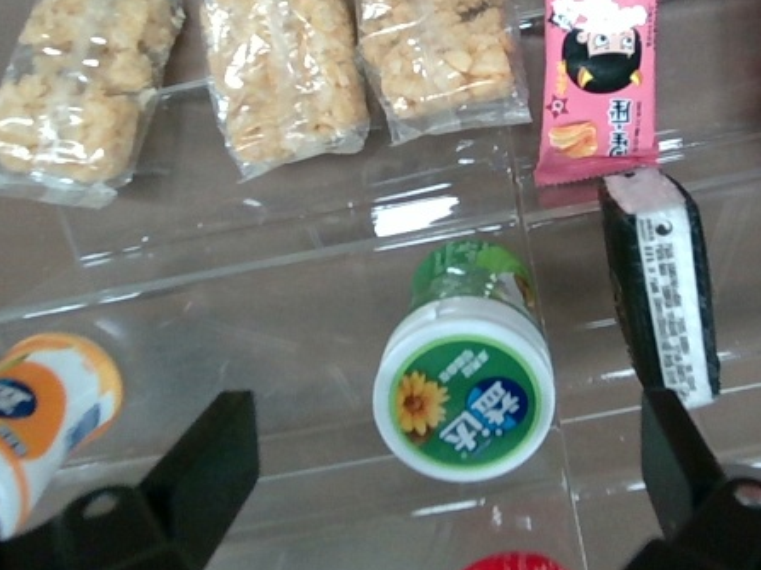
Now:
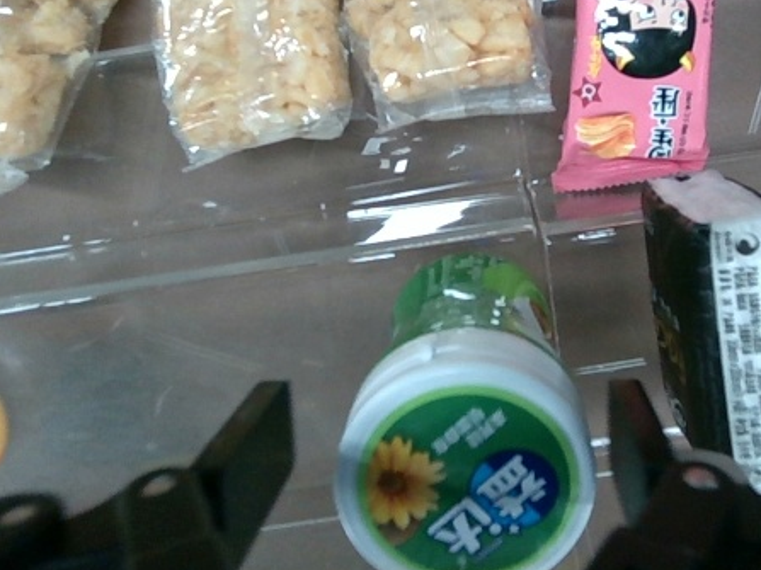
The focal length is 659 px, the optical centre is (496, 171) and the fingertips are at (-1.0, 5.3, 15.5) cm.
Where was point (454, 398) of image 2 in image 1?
[452, 343]
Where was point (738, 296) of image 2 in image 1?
[659, 266]
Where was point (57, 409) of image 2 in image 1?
[157, 372]
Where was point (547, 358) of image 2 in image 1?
[520, 316]
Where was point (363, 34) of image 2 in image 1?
[375, 65]
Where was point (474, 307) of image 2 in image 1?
[470, 280]
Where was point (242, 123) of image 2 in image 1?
[283, 142]
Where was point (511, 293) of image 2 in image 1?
[499, 269]
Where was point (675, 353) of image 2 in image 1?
[622, 309]
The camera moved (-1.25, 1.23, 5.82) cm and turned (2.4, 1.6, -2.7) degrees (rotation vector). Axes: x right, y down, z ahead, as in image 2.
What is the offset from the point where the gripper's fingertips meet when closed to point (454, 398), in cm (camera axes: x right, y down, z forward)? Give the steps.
In image 1: (452, 343)
Lens distortion: small
With the camera's turn undone = (452, 343) rotated by (-2.4, -1.6, 2.7) degrees = (424, 371)
Shift in x = 424 - 454 = -30 px
Pixels from centre = 424 - 496 = -72 px
Depth = (focal length * move right - pixels from centre * move ahead) / shift = (659 * (-1.25) - (-72) * 5.82) / (-30) = (-823.75 - (-419.04)) / (-30) = -404.71 / (-30) = 13.5 cm
Right of the camera = (x - centre x) * depth / focal length = (454 - 496) * 13.5 / 659 = -0.9 cm
Down from the camera = (y - centre y) * depth / focal length = (398 - 171) * 13.5 / 659 = 4.7 cm
From the fingertips = (right, down, depth) - fingertips = (-0.9, 4.7, 13.5) - (-1.0, 5.3, 15.5) = (0.1, -0.6, -2.0) cm
If I closed now, would that point be between the fingertips? yes
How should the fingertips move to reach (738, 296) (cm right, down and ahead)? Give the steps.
In image 1: (659, 266)
Lens distortion: small
With the camera's turn undone = (659, 266) rotated by (-2.4, -1.6, 2.7) degrees = (635, 301)
Shift in x = 635 - 738 = -103 px
Pixels from centre = 635 - 496 = 139 px
Depth = (focal length * move right - pixels from centre * move ahead) / shift = (659 * (-1.25) - 139 * 5.82) / (-103) = (-823.75 - 808.98) / (-103) = -1632.73 / (-103) = 15.9 cm
Right of the camera = (x - centre x) * depth / focal length = (738 - 496) * 15.9 / 659 = 5.8 cm
Down from the camera = (y - centre y) * depth / focal length = (296 - 171) * 15.9 / 659 = 3.0 cm
From the fingertips = (right, down, depth) - fingertips = (5.8, 3.0, 15.9) - (-1.0, 5.3, 15.5) = (6.8, -2.3, 0.4) cm
If I closed now, would that point be between the fingertips? no
